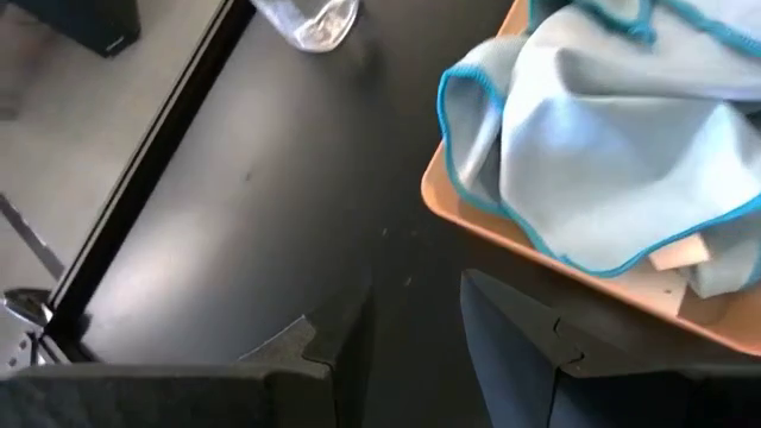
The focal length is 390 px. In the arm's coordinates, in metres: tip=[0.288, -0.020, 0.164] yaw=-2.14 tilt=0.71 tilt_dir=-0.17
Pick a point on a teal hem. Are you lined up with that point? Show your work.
Teal hem: pixel (578, 264)
Spot straight below the gripper: (478, 313)
Gap right in the picture ≈ 0.055 m
Gap up in the picture ≈ 0.018 m
Picture right, in the arm's axes = (cos(yaw), sin(yaw)) = (cos(-2.14), sin(-2.14)) = (-0.539, -0.842)
Picture up, in the arm's axes = (-sin(yaw), cos(yaw)) = (0.842, -0.539)
Move = gap right × picture right + gap up × picture up = 0.055 × (-0.539, -0.842) + 0.018 × (0.842, -0.539) = (-0.014, -0.056) m
Target = tip + move = (0.288, -0.020) + (-0.014, -0.056) = (0.274, -0.076) m
Length of the move = √((-0.014)² + (-0.056)²) = 0.058 m
Lined up (within 0.02 m)? 0.058 ≥ 0.02, so no
